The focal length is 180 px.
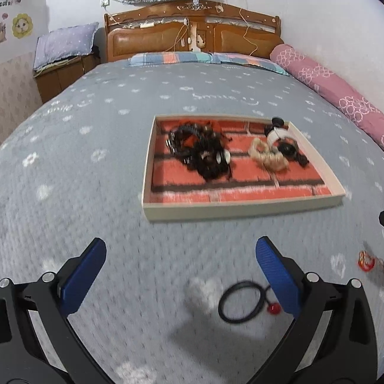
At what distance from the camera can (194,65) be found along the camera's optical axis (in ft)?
3.24

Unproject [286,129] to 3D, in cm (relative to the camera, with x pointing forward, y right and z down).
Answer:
(39.7, 24.0, -15.5)

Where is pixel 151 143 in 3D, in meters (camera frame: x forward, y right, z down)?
(0.305, -0.069, -0.084)

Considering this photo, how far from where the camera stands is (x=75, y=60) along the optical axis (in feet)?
3.33

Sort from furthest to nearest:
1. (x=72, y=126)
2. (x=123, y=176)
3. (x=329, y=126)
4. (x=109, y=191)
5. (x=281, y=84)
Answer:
(x=281, y=84) > (x=329, y=126) > (x=72, y=126) > (x=123, y=176) > (x=109, y=191)

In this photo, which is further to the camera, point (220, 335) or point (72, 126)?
point (72, 126)

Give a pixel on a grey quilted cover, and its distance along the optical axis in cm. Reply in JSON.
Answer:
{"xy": [68, 183], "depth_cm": 26.2}

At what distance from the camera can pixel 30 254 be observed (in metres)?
0.17

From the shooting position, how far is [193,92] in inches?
22.60

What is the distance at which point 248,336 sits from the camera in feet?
0.46

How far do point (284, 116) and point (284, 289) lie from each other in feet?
1.88

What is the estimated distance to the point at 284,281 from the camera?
0.236ft

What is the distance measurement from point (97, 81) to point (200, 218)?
971 mm

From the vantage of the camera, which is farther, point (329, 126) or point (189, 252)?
point (329, 126)

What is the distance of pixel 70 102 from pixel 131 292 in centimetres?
74.9

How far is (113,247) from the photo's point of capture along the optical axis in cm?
19.9

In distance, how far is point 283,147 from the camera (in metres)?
0.33

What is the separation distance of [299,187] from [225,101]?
0.38 meters
